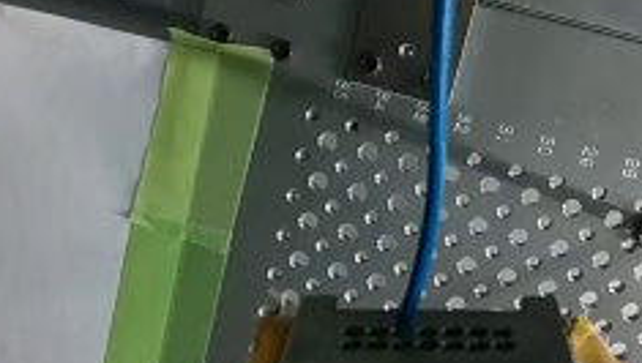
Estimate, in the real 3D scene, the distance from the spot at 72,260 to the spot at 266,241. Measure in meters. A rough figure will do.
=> The actual distance between the spot at 72,260 and the spot at 266,241 is close to 0.10 m.
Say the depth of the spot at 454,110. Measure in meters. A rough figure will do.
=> The spot at 454,110 sits 0.38 m from the camera.
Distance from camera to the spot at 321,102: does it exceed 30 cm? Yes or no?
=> Yes.
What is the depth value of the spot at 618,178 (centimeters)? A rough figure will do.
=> The camera sees the spot at 618,178 at a depth of 37 cm.
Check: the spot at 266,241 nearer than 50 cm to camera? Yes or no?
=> Yes.
